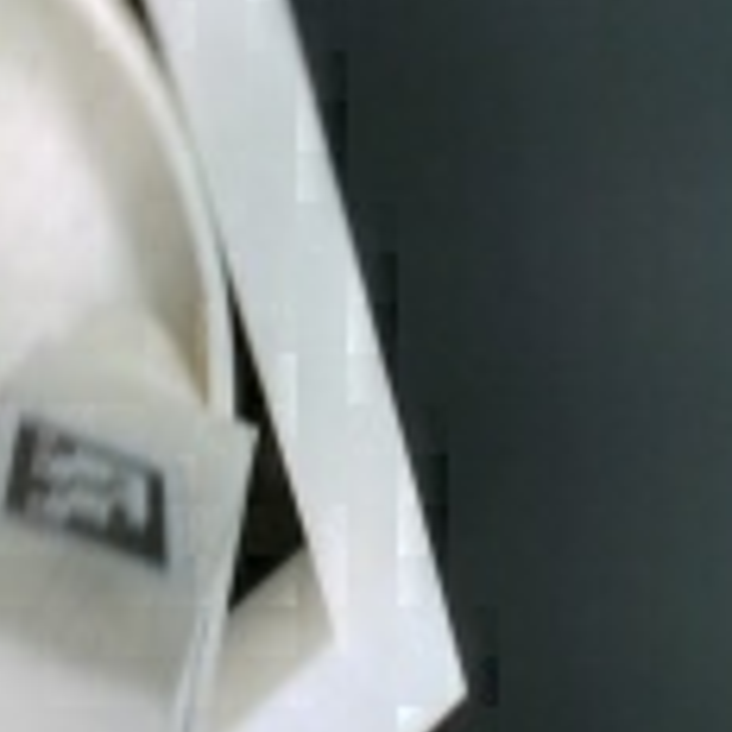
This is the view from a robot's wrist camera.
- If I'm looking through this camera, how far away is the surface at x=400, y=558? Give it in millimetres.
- 185 millimetres
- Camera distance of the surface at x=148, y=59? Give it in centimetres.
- 16.1 centimetres
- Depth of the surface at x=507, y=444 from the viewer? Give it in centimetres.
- 21.9 centimetres
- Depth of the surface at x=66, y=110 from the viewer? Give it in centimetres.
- 17.8 centimetres
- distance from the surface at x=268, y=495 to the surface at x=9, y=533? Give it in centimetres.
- 9.8 centimetres
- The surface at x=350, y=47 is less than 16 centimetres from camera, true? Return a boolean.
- false
